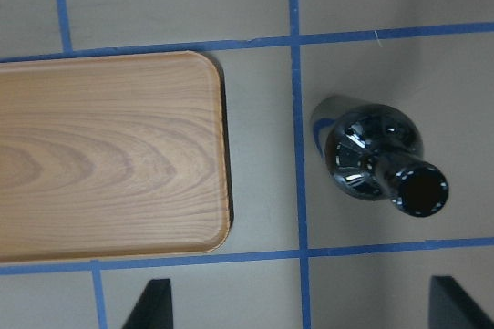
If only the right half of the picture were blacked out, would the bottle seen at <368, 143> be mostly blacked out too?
Yes
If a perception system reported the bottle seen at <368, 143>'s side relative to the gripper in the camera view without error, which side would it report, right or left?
Right
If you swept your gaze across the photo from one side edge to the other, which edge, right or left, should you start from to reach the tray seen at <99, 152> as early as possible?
Left
